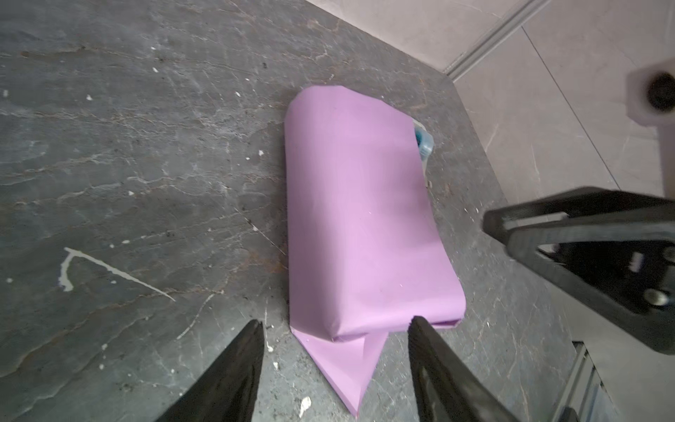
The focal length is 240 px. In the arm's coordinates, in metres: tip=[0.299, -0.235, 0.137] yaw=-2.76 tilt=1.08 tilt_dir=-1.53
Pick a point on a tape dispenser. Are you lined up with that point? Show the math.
Tape dispenser: at (424, 142)
Where the gripper would land, going straight down: (250, 341)
Error right in the image ≈ 0.186 m
Error up in the image ≈ 0.229 m
Image right, in the arm's axes = (cos(yaw), sin(yaw)) = (cos(-2.76), sin(-2.76)) = (-0.928, -0.372)
Image up, in the arm's axes = (-sin(yaw), cos(yaw)) = (0.372, -0.928)
Move = error right * image right + error up * image up = 0.186 * (-0.928, -0.372) + 0.229 * (0.372, -0.928) = (-0.087, -0.282) m
New position = tip + move = (0.299, -0.235) + (-0.087, -0.282) = (0.212, -0.517) m
Distance to move = sqrt((-0.087)^2 + (-0.282)^2) = 0.295 m
Lined up (within 0.02 m)? 0.295 >= 0.02, so no
